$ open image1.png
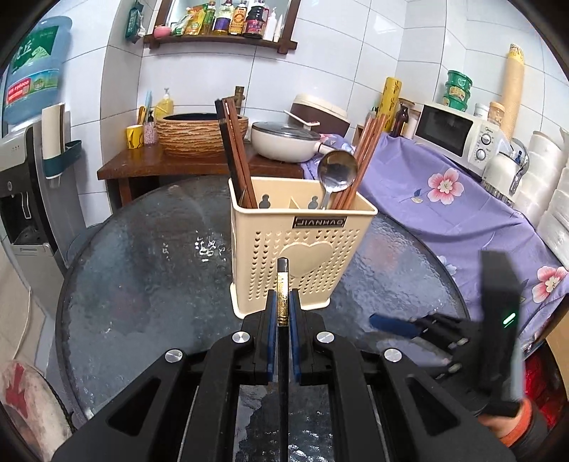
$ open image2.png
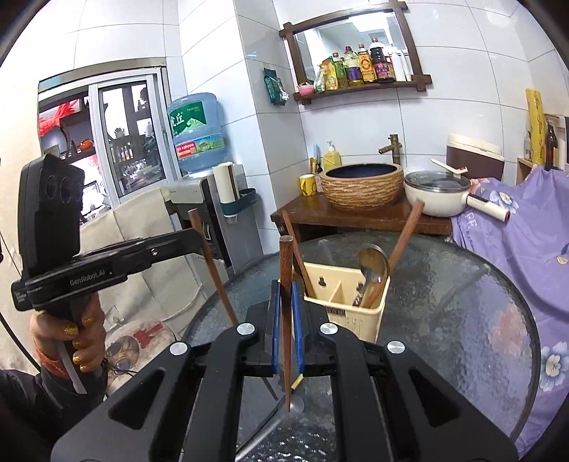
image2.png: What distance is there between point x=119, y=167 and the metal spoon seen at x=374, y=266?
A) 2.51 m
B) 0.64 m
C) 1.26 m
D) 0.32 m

C)

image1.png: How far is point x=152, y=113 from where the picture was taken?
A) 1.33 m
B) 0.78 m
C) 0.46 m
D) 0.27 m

B)

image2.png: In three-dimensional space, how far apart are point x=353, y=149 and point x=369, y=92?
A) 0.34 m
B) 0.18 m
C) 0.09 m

A)

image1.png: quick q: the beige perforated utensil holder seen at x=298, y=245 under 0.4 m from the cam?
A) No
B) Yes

B)

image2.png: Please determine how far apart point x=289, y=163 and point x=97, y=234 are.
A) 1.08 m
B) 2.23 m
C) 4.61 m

A)

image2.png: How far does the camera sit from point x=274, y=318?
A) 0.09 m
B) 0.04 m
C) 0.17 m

A)

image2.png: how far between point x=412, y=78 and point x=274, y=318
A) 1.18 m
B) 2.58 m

A)

